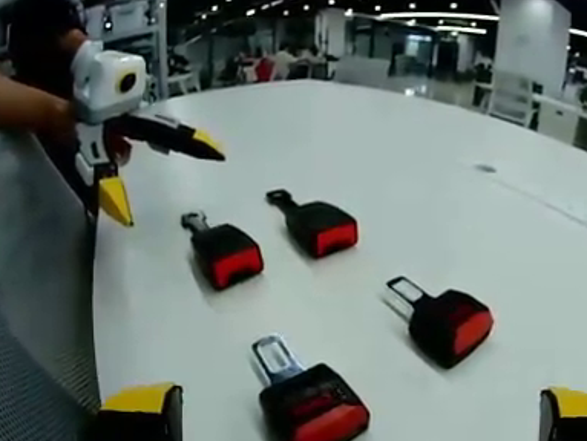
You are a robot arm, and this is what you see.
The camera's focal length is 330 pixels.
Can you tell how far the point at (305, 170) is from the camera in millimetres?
about 513 mm

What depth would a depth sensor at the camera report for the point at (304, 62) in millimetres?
about 4891 mm

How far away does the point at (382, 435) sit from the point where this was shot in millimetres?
about 155 mm

